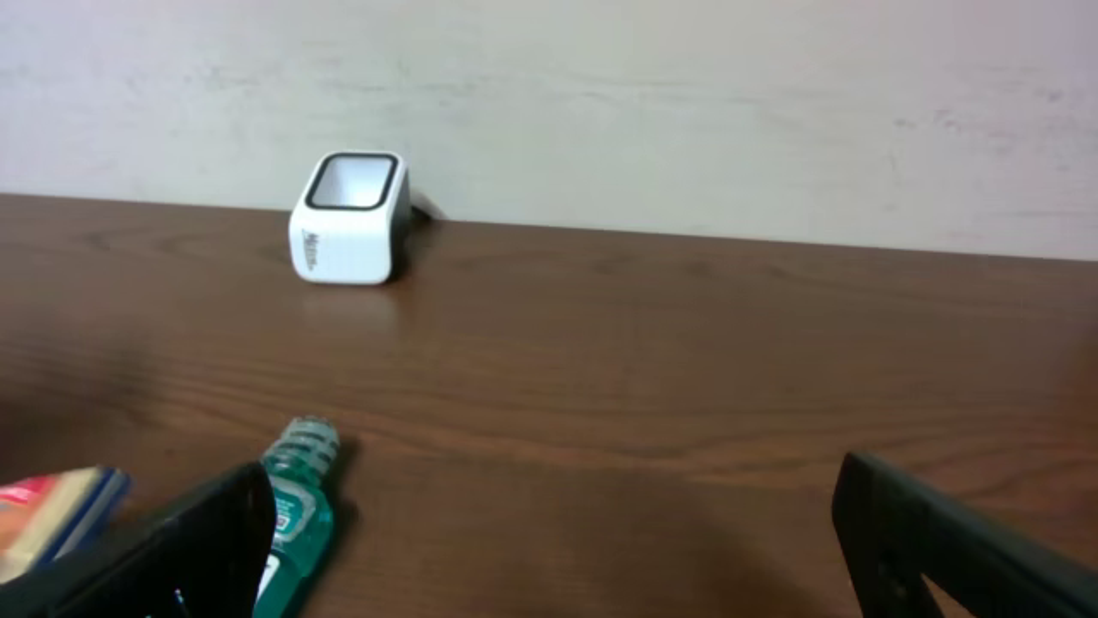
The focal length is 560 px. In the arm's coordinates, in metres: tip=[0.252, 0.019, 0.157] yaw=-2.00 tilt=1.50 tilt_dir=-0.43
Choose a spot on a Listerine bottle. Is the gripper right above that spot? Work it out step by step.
Listerine bottle: pixel (299, 457)
Spot straight below the gripper: below the image
Offset right in the image ≈ -0.126 m
Offset up in the image ≈ 0.143 m
Image right, in the arm's axes = (cos(yaw), sin(yaw)) = (cos(-2.00), sin(-2.00)) = (-0.416, -0.909)
Image up, in the arm's axes = (-sin(yaw), cos(yaw)) = (0.909, -0.416)
Move = offset right · image right + offset up · image up = -0.126 · (-0.416, -0.909) + 0.143 · (0.909, -0.416) = (0.182, 0.055) m
New position = tip + move = (0.252, 0.019) + (0.182, 0.055) = (0.434, 0.074) m
Length of the move = √(0.182² + 0.055²) = 0.190 m
Lined up (within 0.02 m)? 0.190 ≥ 0.02, so no
